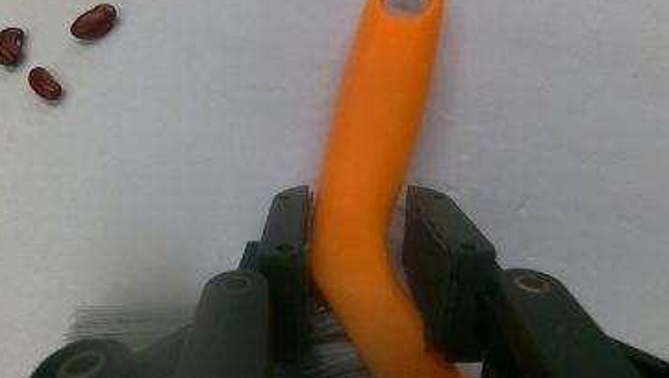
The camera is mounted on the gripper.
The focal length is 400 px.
Comparing the orange brush handle at 373,149 with point 256,17, the nearer to the camera is the orange brush handle at 373,149.
The camera's distance to point 593,113 comes out to 12 cm.
As the crow flies, the grey bristles at 128,327 to the orange brush handle at 373,149 is 8 cm.
